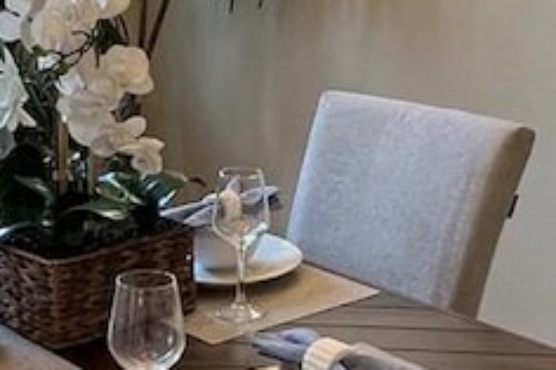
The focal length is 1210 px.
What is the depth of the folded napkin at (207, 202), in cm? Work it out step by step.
Opposite edges: (163, 216), (280, 201)
Real span: about 18.0 cm
Apparent span = sqrt((280 - 163)^2 + (216 - 201)^2) = 118 px
Depth = focal length * real span / apparent span = 1210 * 18.0 / 118 = 184.6 cm
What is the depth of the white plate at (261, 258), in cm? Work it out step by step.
Opposite edges: (194, 259), (304, 258)
Real span: about 16.8 cm
Apparent span = sqrt((304 - 194)^2 + (259 - 258)^2) = 110 px
Depth = focal length * real span / apparent span = 1210 * 16.8 / 110 = 184.8 cm
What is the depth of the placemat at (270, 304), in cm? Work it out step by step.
Opposite edges: (187, 334), (347, 278)
Real span: about 25.0 cm
Apparent span = sqrt((347 - 187)^2 + (334 - 278)^2) = 170 px
Depth = focal length * real span / apparent span = 1210 * 25.0 / 170 = 177.9 cm
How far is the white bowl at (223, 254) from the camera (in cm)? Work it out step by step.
Opposite edges: (194, 243), (261, 242)
Real span: about 10.3 cm
Apparent span = sqrt((261 - 194)^2 + (243 - 242)^2) = 67 px
Depth = focal length * real span / apparent span = 1210 * 10.3 / 67 = 186.0 cm
